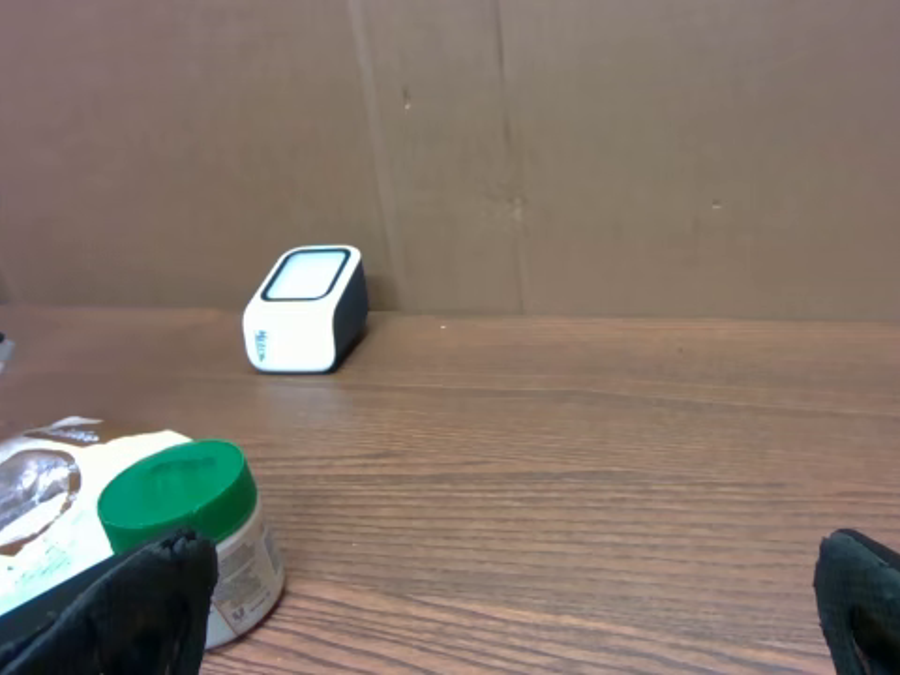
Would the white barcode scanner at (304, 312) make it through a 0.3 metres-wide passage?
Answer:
yes
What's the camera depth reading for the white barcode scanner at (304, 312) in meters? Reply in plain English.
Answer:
The depth is 0.549 metres.
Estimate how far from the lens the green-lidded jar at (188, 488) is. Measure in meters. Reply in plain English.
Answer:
Estimated at 0.285 metres.
